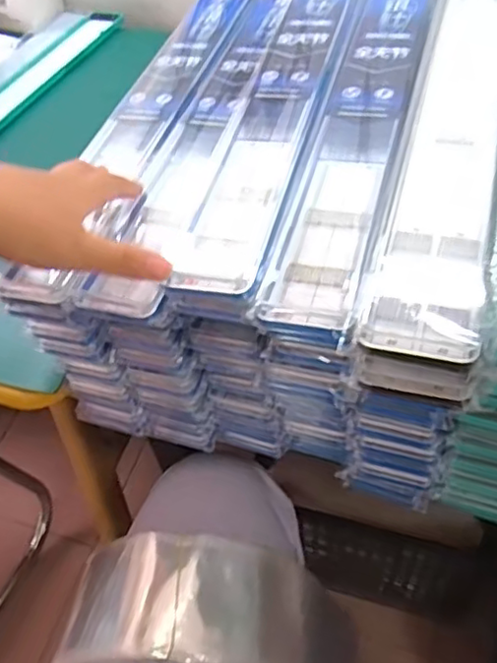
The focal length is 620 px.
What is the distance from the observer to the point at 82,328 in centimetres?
43.6

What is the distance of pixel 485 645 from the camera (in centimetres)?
92.0

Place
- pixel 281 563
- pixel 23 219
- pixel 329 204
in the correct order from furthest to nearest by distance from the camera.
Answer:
pixel 281 563
pixel 329 204
pixel 23 219

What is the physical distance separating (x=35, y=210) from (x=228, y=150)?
0.168 metres

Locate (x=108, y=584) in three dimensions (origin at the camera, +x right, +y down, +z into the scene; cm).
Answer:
(-11.3, 20.4, 51.5)

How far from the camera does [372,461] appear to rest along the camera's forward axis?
43.2 centimetres

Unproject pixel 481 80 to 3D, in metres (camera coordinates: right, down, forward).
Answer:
(0.162, -0.174, 0.424)

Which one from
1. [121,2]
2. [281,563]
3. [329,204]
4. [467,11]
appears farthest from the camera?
[121,2]

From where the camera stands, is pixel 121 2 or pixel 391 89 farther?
pixel 121 2

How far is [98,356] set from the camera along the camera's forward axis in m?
0.458

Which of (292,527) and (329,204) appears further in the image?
(292,527)

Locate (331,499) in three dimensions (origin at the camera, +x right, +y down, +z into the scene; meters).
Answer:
(0.116, 0.234, 0.884)

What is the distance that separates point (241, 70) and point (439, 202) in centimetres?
24.7

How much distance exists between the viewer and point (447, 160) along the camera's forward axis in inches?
14.89

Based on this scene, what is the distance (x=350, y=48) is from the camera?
48.8cm

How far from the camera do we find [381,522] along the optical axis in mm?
860

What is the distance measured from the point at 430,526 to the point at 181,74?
0.647 metres

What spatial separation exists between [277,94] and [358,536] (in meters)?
0.666

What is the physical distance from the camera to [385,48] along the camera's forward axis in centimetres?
48.2

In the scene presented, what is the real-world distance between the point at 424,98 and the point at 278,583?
0.407m

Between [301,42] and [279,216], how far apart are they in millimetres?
203

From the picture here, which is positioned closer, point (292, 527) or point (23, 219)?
point (23, 219)

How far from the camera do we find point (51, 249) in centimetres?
31.2
